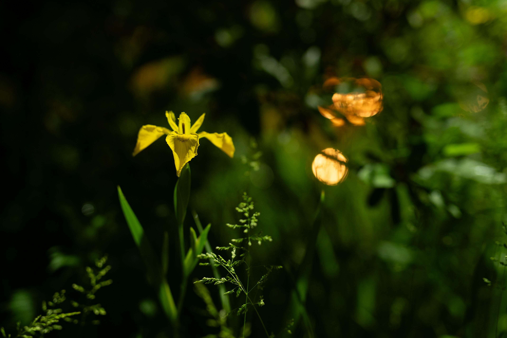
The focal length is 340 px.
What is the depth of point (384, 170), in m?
0.42
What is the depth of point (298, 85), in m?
0.45
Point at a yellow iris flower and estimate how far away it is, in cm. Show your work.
Location: (182, 138)
Endpoints: (138, 135), (233, 144)
Size in the image = √((233 − 138)² + (144 − 135)²) = 95 px
Real size ≈ 8.1 cm
Distance from the camera = focal length × real size / size in the image = 340 × 8.1 / 95 = 29.0 cm
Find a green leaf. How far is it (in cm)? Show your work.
Location: (149, 260)
Endpoints: (118, 185), (175, 321)
Size in the image = √((175 − 118)² + (321 − 185)²) = 147 px
Real size ≈ 13.6 cm
Distance from the camera = focal length × real size / size in the image = 340 × 13.6 / 147 = 31.5 cm
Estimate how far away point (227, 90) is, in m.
0.42
